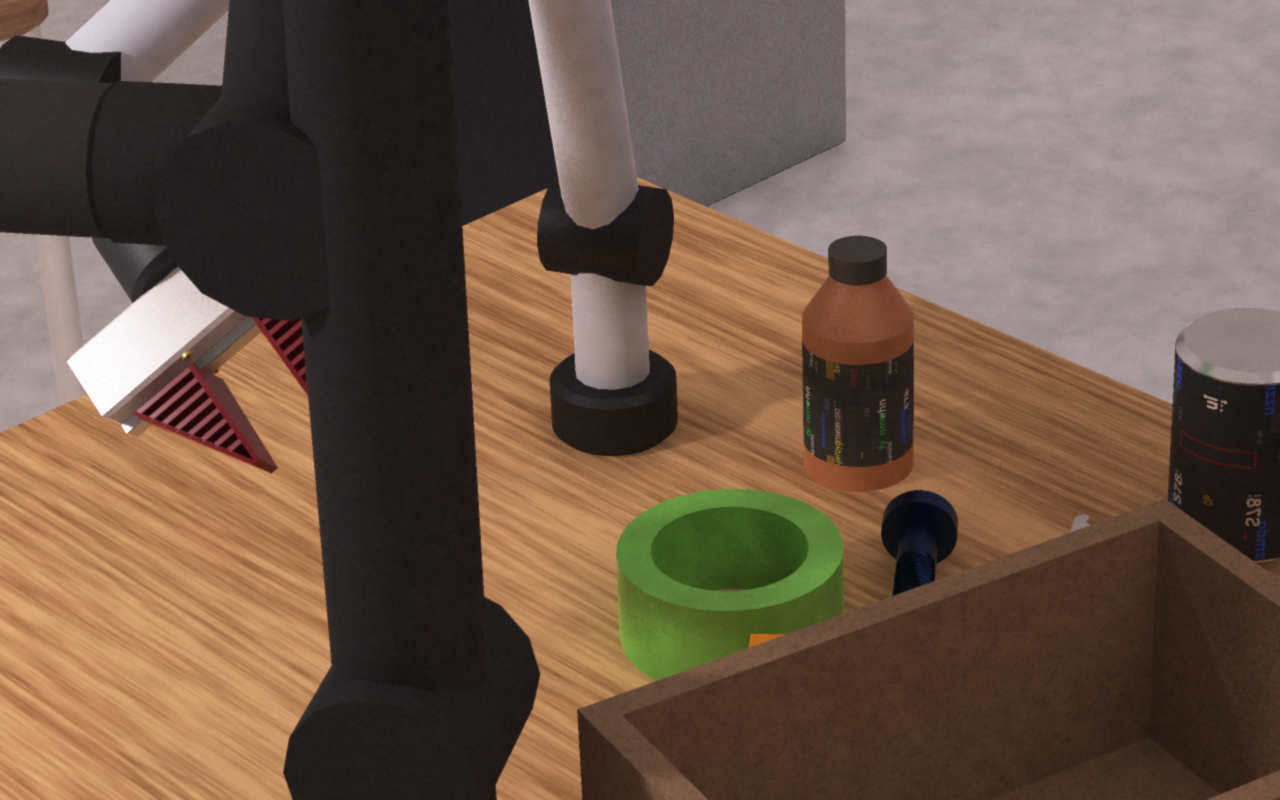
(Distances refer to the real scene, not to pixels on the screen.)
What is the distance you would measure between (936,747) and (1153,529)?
0.447ft

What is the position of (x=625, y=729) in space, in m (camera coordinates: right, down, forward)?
(-0.006, 0.133, 1.347)

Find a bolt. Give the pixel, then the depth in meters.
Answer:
[918,536], 1.637 meters

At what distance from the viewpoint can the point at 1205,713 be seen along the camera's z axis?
1.481m

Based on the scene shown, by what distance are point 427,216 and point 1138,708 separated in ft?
1.580

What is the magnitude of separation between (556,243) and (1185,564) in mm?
414

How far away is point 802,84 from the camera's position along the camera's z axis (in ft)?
11.299

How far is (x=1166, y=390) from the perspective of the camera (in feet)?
9.999

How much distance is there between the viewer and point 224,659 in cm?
161.7

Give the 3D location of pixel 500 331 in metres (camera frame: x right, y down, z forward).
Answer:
(-0.079, -0.039, 1.896)

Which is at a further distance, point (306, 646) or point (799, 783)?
point (306, 646)

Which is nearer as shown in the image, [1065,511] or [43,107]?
[43,107]

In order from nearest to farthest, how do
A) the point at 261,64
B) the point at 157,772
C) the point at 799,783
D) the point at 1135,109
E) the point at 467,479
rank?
the point at 261,64 → the point at 467,479 → the point at 799,783 → the point at 157,772 → the point at 1135,109

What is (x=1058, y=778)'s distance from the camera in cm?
150.3

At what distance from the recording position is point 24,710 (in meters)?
1.585

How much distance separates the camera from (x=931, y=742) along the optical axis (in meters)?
1.456

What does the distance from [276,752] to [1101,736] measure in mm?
380

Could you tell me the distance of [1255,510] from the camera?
1.635 m
